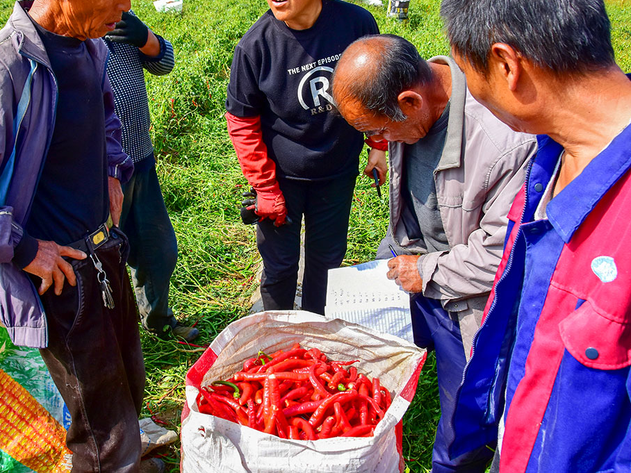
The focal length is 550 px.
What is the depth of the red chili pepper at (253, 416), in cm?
212.1
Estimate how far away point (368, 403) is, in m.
2.157
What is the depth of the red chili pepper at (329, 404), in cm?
212.7
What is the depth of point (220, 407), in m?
2.129
